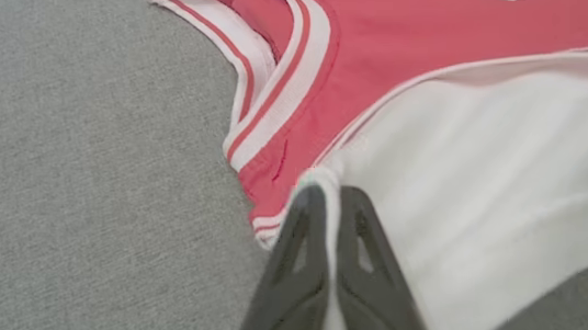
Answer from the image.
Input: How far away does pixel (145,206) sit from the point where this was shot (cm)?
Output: approximately 24.2 centimetres
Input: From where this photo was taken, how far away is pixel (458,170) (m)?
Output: approximately 0.140 metres
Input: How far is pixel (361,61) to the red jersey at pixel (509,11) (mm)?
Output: approximately 73 millimetres
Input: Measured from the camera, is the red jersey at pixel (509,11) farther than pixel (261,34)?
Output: no
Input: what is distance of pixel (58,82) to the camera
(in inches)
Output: approximately 11.7 inches
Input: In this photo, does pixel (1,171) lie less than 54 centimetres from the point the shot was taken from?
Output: yes
